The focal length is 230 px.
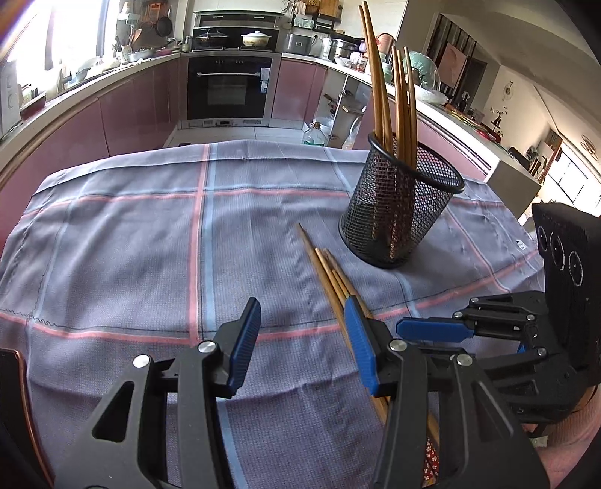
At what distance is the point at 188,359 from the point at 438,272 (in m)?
0.237

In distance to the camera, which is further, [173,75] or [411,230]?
[173,75]

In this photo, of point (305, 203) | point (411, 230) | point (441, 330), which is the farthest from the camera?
point (305, 203)

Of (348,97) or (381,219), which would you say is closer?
(381,219)

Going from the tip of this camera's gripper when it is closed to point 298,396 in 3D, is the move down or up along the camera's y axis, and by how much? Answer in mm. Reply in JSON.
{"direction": "down", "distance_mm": 59}

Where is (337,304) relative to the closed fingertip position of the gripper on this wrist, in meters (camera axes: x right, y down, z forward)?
(0.026, 0.011, 0.038)

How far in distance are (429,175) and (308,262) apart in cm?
14.2

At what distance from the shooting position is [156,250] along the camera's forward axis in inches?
6.45

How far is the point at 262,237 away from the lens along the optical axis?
0.649ft

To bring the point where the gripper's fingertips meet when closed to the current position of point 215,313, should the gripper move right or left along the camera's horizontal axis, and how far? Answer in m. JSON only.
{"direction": "left", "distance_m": 0.058}

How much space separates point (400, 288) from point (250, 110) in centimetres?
226.6

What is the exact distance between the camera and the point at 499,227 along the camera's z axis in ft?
1.072

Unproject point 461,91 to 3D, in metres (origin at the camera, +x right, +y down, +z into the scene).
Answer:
(2.672, -2.545, 2.538)

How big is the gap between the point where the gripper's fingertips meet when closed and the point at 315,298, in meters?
0.041

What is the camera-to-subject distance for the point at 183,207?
0.662 feet

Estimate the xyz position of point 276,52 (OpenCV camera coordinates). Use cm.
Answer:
(-23.3, -172.3, 155.1)

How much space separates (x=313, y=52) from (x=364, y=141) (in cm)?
157.3

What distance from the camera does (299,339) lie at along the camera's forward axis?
0.479ft

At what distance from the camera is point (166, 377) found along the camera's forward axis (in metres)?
0.063

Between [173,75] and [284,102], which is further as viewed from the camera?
[284,102]

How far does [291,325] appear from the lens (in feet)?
0.496

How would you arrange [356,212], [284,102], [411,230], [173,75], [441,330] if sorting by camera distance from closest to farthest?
[441,330], [411,230], [356,212], [173,75], [284,102]

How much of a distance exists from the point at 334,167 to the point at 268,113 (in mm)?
2103

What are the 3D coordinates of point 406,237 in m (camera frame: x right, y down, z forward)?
(0.087, -0.004, 0.180)

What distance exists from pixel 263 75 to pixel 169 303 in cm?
220.6

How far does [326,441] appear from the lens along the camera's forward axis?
10.1 cm

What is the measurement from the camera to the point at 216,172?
24.6 centimetres
